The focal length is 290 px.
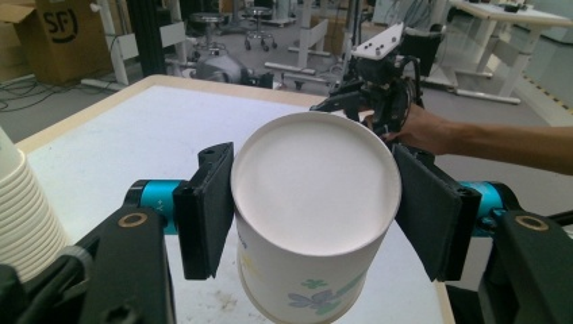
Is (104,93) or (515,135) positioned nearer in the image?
(515,135)

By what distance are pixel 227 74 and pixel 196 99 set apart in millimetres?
1484

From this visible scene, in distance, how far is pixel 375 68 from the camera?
0.36 m

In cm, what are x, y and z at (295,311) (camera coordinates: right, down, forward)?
(0.3, 5.2, 10.0)

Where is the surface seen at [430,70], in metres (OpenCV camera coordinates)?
(1.439, -0.895, 2.890)

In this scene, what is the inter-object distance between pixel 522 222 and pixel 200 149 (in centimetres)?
40.1

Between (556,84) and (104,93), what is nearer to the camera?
(104,93)

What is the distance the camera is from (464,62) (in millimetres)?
3255

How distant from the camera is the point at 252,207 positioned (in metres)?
0.09

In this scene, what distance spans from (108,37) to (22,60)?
3.001ft

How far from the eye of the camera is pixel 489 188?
81mm

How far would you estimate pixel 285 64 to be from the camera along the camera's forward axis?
2.92 m

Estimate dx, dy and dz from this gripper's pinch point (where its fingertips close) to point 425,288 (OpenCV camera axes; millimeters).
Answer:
(114, 107, 147)

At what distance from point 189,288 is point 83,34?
8.473 ft

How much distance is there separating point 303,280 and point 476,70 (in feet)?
12.07

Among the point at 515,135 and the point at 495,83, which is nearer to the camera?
the point at 515,135

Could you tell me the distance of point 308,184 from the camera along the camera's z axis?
9.1 cm

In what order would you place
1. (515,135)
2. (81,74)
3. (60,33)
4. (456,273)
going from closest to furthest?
(456,273) → (515,135) → (60,33) → (81,74)

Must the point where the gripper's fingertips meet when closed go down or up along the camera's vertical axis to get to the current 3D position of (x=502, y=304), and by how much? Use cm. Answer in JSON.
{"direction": "down", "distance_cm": 2.6}

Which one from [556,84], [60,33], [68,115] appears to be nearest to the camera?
[68,115]

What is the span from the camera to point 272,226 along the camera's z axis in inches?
3.28

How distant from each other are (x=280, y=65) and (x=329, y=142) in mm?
2840

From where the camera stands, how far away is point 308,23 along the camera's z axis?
262.7 cm

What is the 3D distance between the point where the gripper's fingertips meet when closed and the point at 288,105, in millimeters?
480

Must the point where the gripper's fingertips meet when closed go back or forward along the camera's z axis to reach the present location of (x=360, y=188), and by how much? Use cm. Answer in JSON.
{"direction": "back", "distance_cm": 2.2}

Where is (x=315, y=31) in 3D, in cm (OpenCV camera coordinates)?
(29.5, -126.7, 285.9)

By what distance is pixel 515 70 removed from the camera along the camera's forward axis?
7.903 ft
